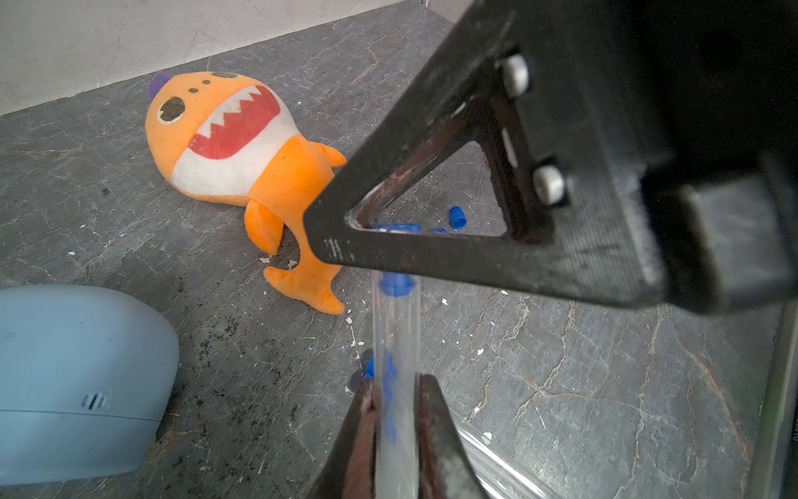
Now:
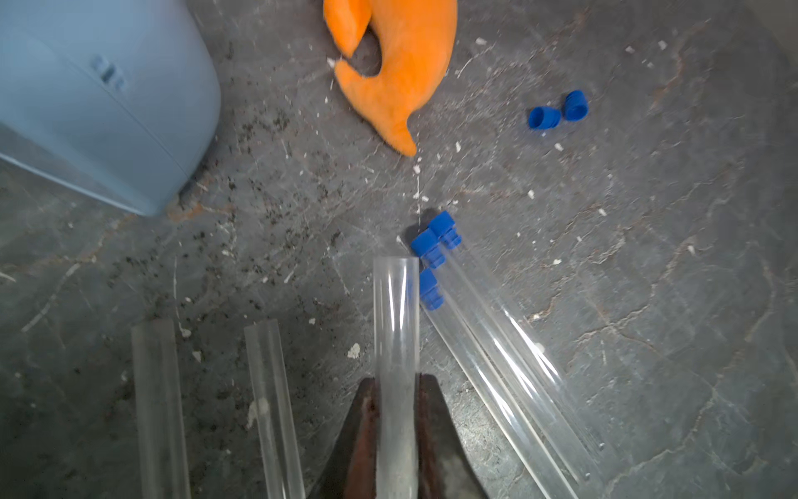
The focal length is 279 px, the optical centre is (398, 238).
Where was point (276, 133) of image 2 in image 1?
[228, 338]
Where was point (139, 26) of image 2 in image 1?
[109, 353]
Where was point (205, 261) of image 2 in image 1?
[186, 485]
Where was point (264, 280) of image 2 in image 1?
[240, 479]
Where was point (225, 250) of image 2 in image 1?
[202, 466]
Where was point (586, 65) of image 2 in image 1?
[458, 179]
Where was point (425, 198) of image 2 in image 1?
[361, 343]
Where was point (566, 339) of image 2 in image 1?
[507, 419]
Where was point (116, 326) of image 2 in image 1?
out of view
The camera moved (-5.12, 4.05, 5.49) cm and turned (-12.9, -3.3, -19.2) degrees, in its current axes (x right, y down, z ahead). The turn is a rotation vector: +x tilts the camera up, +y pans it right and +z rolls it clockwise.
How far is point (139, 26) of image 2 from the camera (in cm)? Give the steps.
In image 1: (109, 353)
Lens distortion: small, but non-square pixels can throw off triangulation
Estimated depth: about 9.5 cm
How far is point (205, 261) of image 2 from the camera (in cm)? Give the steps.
In image 1: (186, 485)
Lens distortion: small, but non-square pixels can throw off triangulation
Estimated depth: about 15.0 cm
